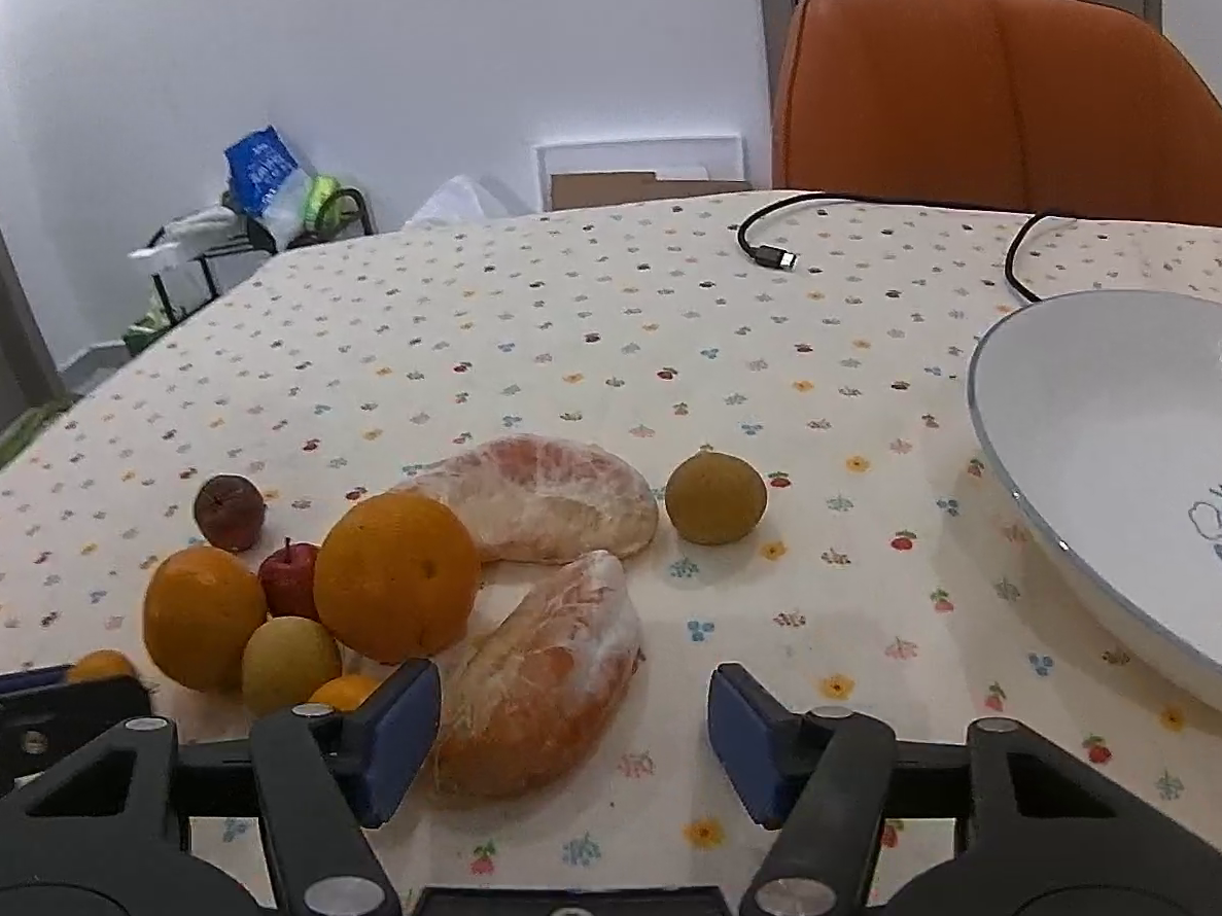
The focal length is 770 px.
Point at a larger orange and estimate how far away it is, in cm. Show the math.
Position in the image: (397, 567)
Endpoints: (372, 658), (421, 495)
Size in pixels = √((421 - 372)² + (658 - 495)²) = 170 px
Physical size ≈ 4.2 cm
Distance from the camera = focal length · physical size / size in pixels = 770 · 4.2 / 170 = 19.0 cm
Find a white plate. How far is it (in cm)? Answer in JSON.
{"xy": [1187, 451], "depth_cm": 19.6}
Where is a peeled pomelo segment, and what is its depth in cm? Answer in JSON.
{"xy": [529, 706], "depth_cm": 15.2}
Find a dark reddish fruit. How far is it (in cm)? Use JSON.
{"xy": [227, 506], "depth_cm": 23.1}
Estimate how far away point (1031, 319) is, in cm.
21.6
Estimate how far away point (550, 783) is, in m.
0.156
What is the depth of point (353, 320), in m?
0.385
